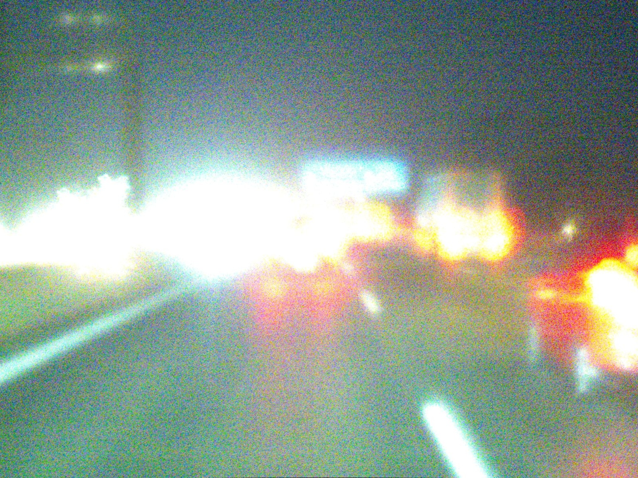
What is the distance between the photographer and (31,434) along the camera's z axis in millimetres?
9590

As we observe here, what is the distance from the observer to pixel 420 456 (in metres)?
8.84

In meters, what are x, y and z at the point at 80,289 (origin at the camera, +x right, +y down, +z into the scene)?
(-3.98, 0.84, 22.81)

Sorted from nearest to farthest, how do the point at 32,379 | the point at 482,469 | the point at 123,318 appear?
the point at 482,469 < the point at 32,379 < the point at 123,318

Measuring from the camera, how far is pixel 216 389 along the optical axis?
39.4 feet

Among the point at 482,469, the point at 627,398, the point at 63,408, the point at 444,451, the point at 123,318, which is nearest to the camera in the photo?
the point at 482,469

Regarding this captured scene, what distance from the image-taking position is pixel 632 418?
382 inches

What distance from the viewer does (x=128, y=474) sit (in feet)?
26.7

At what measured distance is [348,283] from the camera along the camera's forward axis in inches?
1351

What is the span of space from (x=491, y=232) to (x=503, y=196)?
170 centimetres

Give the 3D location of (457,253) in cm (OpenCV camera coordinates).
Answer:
(639, 69, 6325)

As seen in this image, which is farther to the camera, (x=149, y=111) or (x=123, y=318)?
(x=149, y=111)

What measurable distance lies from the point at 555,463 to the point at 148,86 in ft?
105

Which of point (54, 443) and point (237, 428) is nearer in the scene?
point (54, 443)

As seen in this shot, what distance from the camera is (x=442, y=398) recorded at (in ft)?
37.9

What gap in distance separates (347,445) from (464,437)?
35.4 inches

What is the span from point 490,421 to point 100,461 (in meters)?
3.15

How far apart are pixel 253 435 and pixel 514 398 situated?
2751 millimetres

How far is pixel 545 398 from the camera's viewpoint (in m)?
11.5

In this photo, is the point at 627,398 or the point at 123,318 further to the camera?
the point at 123,318

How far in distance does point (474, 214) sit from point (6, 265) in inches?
1826

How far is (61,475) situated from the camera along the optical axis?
8.15 m

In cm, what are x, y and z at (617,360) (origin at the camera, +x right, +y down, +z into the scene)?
(214, 87, 984)
